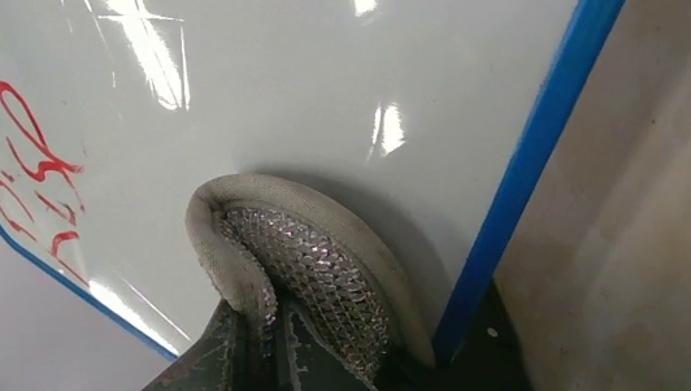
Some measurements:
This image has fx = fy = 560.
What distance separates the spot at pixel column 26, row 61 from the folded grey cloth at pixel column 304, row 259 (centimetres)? Roughly 11.9 centimeters.
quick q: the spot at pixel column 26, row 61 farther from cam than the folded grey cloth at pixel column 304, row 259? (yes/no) Yes.
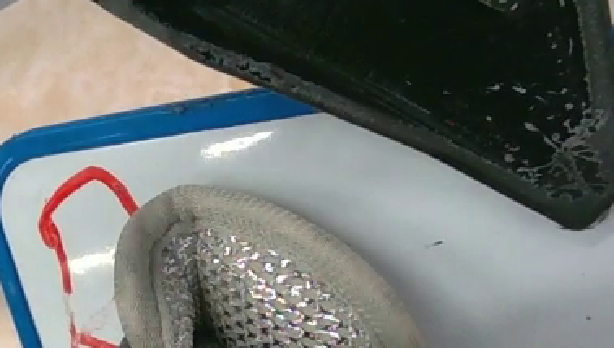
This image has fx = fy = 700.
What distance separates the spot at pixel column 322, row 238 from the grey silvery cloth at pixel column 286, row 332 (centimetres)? Roughly 1.9 centimeters.
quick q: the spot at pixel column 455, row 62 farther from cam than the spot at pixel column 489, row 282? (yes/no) No.
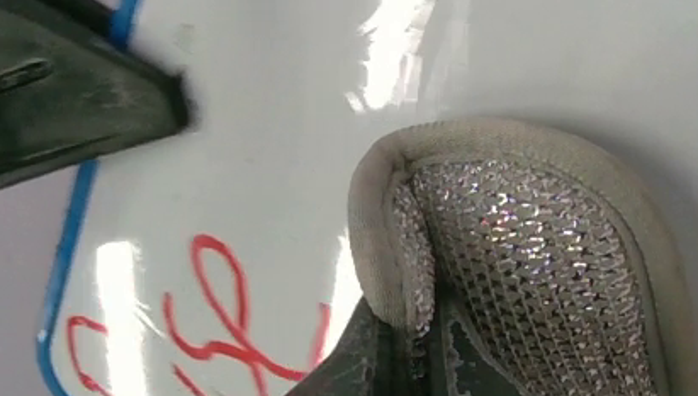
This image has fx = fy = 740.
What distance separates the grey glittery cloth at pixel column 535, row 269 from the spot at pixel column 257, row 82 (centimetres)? Roughly 7.8 centimeters.
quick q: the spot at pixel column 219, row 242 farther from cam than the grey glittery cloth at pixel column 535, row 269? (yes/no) Yes.
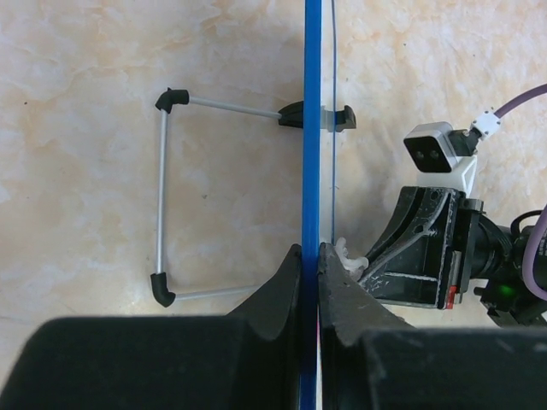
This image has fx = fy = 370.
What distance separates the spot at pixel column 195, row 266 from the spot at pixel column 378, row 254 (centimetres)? Roughly 14.9 centimeters.
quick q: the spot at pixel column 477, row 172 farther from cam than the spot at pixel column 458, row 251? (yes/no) Yes.
